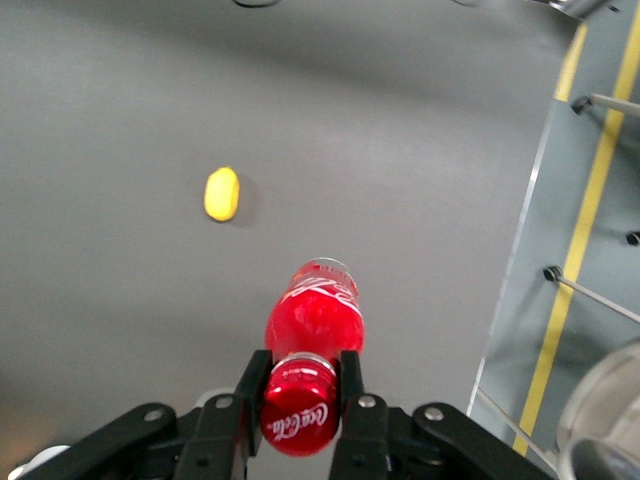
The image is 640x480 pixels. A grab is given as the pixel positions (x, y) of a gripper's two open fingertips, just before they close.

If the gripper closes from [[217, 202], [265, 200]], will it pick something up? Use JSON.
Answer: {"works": false, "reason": "finger_hits_object"}

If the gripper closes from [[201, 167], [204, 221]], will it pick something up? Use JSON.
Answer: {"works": false, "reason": "slips"}

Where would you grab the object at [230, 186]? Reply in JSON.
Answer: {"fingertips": [[204, 193], [245, 195]]}

